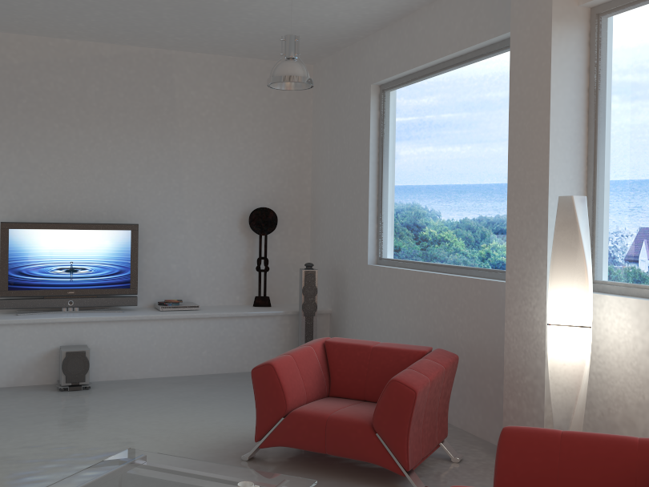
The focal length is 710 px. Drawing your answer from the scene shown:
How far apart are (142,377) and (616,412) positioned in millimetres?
4603

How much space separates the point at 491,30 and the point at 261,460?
3519 mm

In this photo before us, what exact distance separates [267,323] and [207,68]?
2944mm

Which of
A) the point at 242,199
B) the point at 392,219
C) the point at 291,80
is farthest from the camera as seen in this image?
the point at 242,199

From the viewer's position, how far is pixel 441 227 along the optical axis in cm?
618

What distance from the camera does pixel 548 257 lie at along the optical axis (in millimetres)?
4507

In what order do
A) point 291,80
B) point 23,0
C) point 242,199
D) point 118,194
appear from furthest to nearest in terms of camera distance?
point 242,199 > point 118,194 > point 23,0 > point 291,80

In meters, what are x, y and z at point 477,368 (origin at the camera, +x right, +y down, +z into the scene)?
(1.17, 0.95, 5.49)

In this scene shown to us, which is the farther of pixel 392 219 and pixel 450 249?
pixel 392 219

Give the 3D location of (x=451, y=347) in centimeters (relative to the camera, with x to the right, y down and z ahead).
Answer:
(102, 84, 581)

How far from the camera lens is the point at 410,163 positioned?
6.65 meters

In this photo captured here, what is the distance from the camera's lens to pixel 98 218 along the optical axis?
24.6 ft

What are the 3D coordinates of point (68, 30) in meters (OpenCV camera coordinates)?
(-2.57, -2.14, 6.99)

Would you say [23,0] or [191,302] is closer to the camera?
[23,0]

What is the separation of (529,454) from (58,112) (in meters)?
5.98

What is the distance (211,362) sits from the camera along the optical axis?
745 cm

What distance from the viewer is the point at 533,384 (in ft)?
15.2

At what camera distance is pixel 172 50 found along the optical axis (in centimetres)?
777

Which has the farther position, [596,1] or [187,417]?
[187,417]

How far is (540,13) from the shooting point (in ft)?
15.0

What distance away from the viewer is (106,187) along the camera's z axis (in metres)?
7.53

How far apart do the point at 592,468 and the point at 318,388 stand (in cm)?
226

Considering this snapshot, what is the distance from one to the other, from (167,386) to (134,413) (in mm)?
999
